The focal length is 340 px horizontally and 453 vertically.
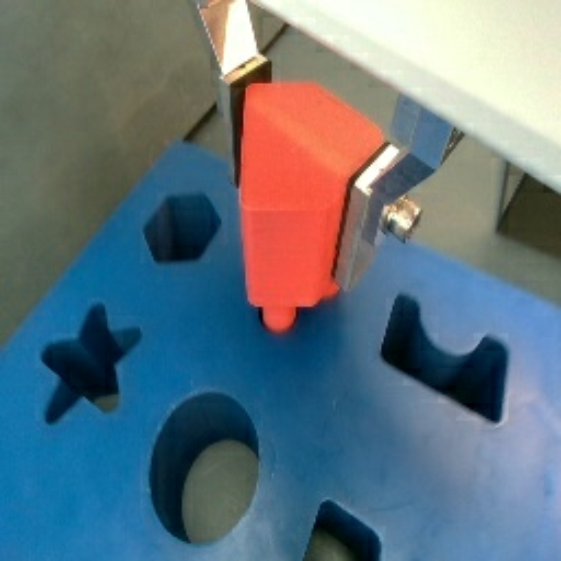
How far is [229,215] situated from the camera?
19.5cm

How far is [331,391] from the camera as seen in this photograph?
146 millimetres

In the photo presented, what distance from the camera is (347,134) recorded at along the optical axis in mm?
125

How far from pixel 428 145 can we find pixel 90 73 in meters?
0.26

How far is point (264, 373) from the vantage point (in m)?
0.15

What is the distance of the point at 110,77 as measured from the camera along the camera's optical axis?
0.870ft

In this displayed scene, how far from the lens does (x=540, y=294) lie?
0.22m

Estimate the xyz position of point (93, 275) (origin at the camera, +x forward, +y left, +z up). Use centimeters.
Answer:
(17.9, 9.5, 0.3)

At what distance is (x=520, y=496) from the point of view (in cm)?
12.5

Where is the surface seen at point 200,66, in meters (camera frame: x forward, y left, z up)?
(0.332, 0.071, 0.158)

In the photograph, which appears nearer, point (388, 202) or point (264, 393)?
point (388, 202)

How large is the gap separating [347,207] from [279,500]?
84 mm

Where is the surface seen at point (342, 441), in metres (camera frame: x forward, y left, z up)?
(0.136, -0.027, -0.047)

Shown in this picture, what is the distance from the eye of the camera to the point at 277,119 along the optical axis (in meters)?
0.13

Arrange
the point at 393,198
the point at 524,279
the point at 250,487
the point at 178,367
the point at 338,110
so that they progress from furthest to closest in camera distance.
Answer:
the point at 524,279 > the point at 250,487 > the point at 178,367 > the point at 338,110 > the point at 393,198

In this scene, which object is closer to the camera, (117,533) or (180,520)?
(117,533)

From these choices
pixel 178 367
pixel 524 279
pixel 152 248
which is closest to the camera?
pixel 178 367

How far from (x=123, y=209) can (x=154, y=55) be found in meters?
0.15

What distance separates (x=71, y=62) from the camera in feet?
0.80

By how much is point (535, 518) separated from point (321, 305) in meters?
0.10

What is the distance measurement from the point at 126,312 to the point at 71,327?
0.03 meters

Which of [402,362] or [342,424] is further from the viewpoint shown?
[402,362]

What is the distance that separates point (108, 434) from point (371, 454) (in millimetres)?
107
